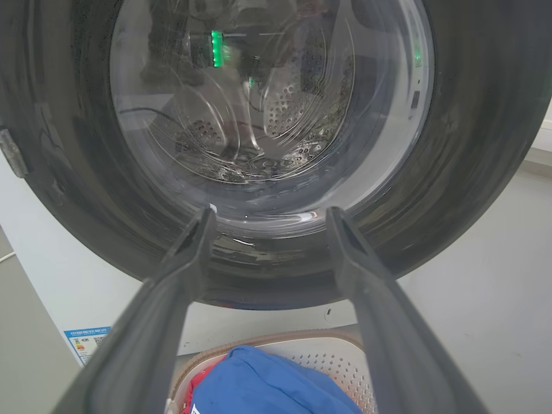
Calculate the distance from the point at (3, 93) to the point at (211, 339). (in cm)
=> Approximately 45.8 cm.
Depth of the point at (3, 93) from the viewer (cm)?
=> Approximately 21.6 cm.
What depth does the camera see the point at (211, 339) at (cm)?
=> Approximately 51.3 cm.
Find the distance between the point at (6, 136) and the point at (33, 366). (in cm)
=> Approximately 52.3 cm.
distance from camera to the point at (192, 375) (cm)?
=> Approximately 39.4 cm.
What's the z-distance of the point at (6, 136) from the camera (cm)?
=> Approximately 22.8 cm.
Judging by depth only, is the point at (547, 310) nearer to the viewer than the point at (502, 379)?
=> No.
Please tell me the depth of the point at (33, 366) as seen from the camera. (in cm)
=> Approximately 51.9 cm.
